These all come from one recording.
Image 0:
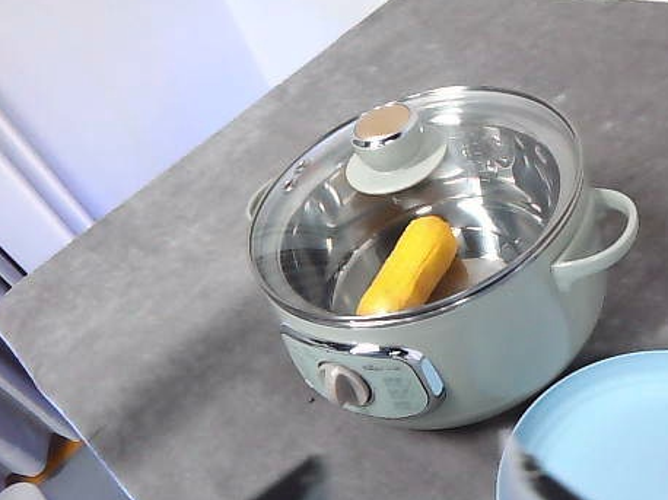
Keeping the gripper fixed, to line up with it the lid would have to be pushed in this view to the left.
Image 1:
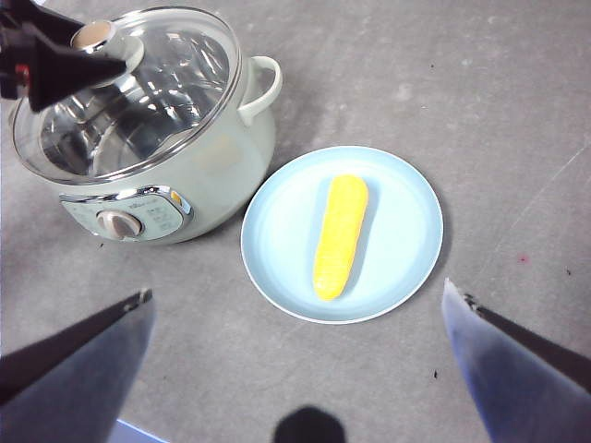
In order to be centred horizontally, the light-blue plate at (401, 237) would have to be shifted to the left.
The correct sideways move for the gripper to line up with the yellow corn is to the right.
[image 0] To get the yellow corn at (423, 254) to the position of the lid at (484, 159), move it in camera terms 5 cm right, 8 cm up and 3 cm forward.
